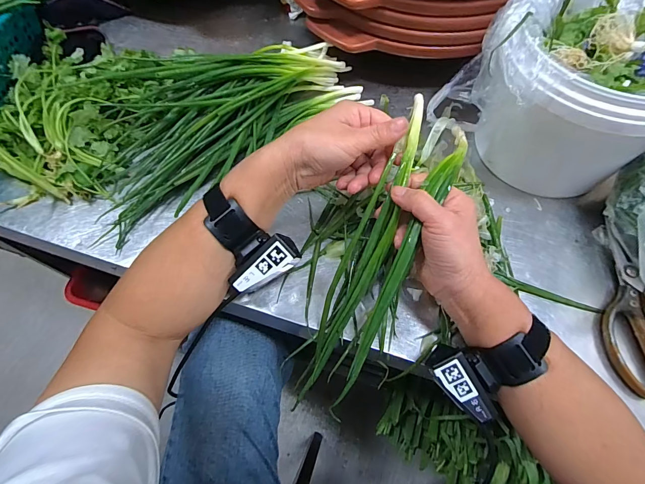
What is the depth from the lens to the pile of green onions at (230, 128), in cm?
43.1
